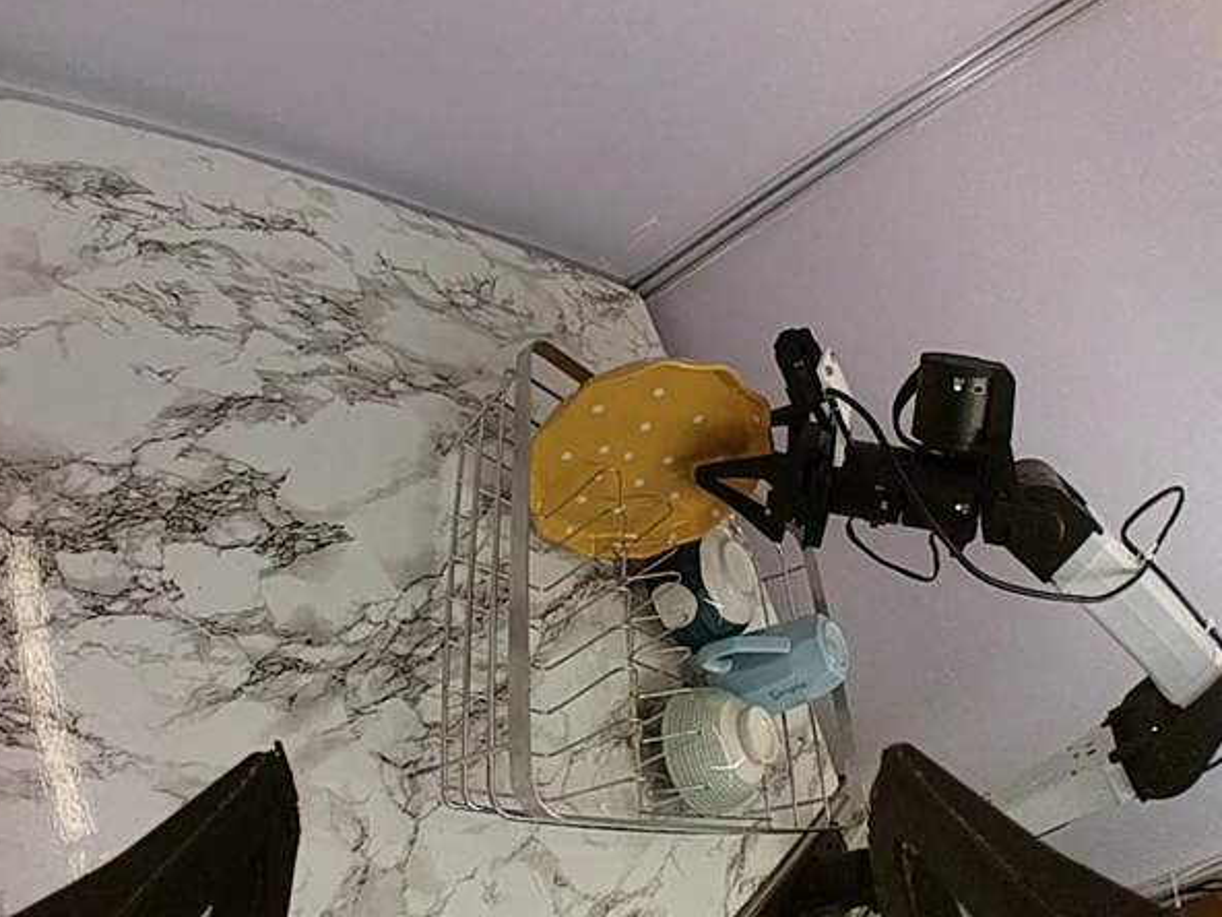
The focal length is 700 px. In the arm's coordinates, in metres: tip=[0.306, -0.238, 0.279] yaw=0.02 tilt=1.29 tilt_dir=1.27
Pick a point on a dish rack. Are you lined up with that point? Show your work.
Dish rack: pixel (564, 668)
Spot straight below the gripper: (138, 836)
Error right in the image ~ 0.272 m
Error up in the image ~ 0.179 m
Image right, in the arm's axes = (cos(yaw), sin(yaw)) = (cos(0.02), sin(0.02)) = (1.000, 0.020)
Image up, in the arm's axes = (-sin(yaw), cos(yaw)) = (-0.020, 1.000)
Move = error right * image right + error up * image up = 0.272 * (1.000, 0.020) + 0.179 * (-0.020, 1.000) = (0.268, 0.184) m
Target = tip + move = (0.306, -0.238) + (0.268, 0.184) = (0.574, -0.054) m
Length of the move = sqrt(0.268**2 + 0.184**2) = 0.325 m
Lined up (within 0.02 m)? 0.325 >= 0.02, so no
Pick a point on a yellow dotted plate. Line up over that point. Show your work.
Yellow dotted plate: pixel (618, 453)
Spot straight below the gripper: (138, 836)
Error right in the image ~ 0.232 m
Error up in the image ~ 0.307 m
Image right, in the arm's axes = (cos(yaw), sin(yaw)) = (cos(0.02), sin(0.02)) = (1.000, 0.020)
Image up, in the arm's axes = (-sin(yaw), cos(yaw)) = (-0.020, 1.000)
Move = error right * image right + error up * image up = 0.232 * (1.000, 0.020) + 0.307 * (-0.020, 1.000) = (0.226, 0.312) m
Target = tip + move = (0.306, -0.238) + (0.226, 0.312) = (0.532, 0.074) m
Length of the move = sqrt(0.226**2 + 0.312**2) = 0.385 m
Lined up already (within 0.02 m)? 0.385 >= 0.02, so no
